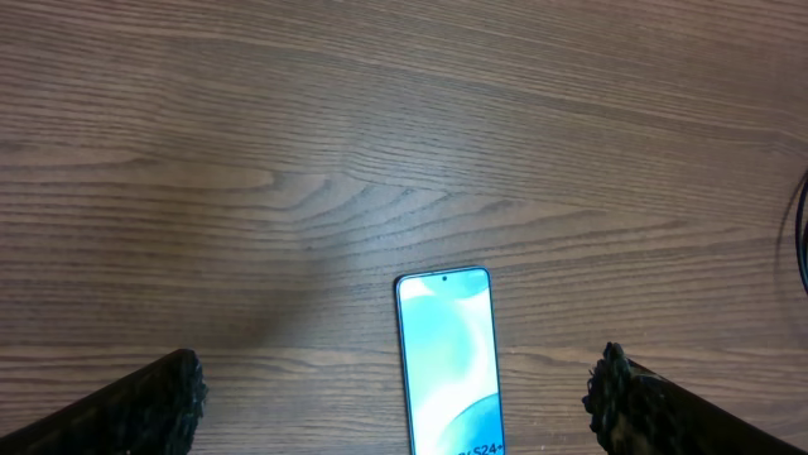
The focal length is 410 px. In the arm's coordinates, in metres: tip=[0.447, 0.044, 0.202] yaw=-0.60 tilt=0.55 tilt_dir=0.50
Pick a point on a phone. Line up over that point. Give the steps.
Phone: at (445, 297)
Where the gripper would land: (324, 282)
Offset right in the picture: about 0.088 m
Offset up in the picture: about -0.012 m
Picture right, in the arm's axes = (cos(yaw), sin(yaw)) = (cos(-0.60), sin(-0.60)) = (0.825, -0.565)
Picture up, in the arm's axes = (-sin(yaw), cos(yaw)) = (0.565, 0.825)
Move = offset right * picture right + offset up * picture up = 0.088 * (0.825, -0.565) + (-0.012) * (0.565, 0.825) = (0.066, -0.060) m
New position = tip + move = (0.447, 0.044) + (0.066, -0.060) = (0.513, -0.016) m
Length of the move = sqrt(0.066^2 + (-0.060)^2) = 0.089 m
Lined up before the move (within 0.02 m)? 0.089 >= 0.02, so no
